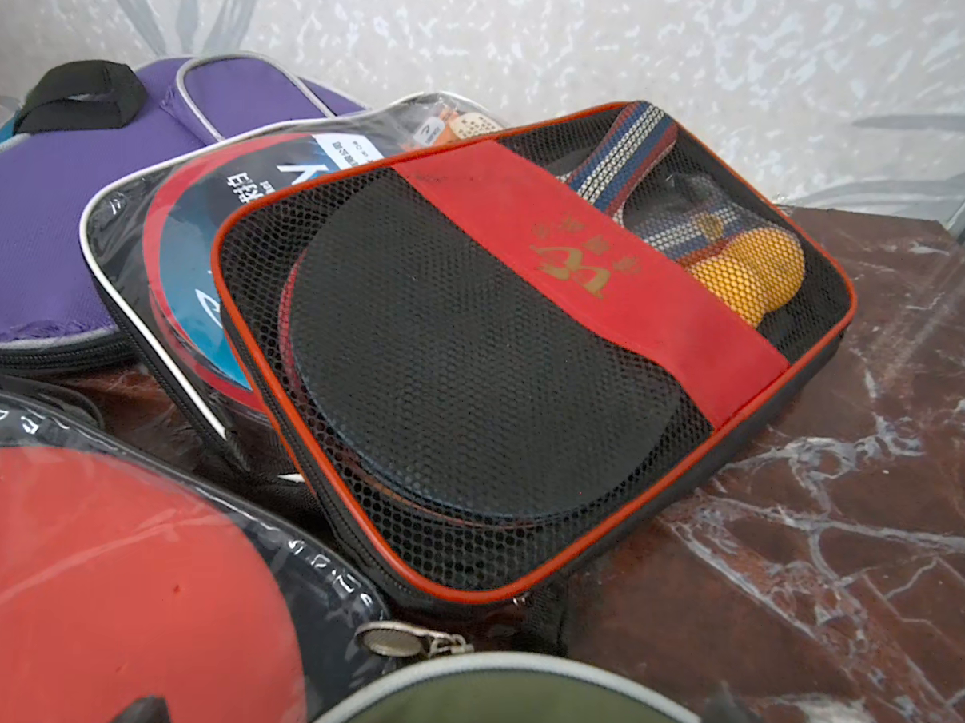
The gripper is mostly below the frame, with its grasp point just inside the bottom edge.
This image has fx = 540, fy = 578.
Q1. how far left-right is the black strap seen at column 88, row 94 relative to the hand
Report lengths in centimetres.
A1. 18.2 centimetres left

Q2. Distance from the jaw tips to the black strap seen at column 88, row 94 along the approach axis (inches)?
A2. 10.1 inches

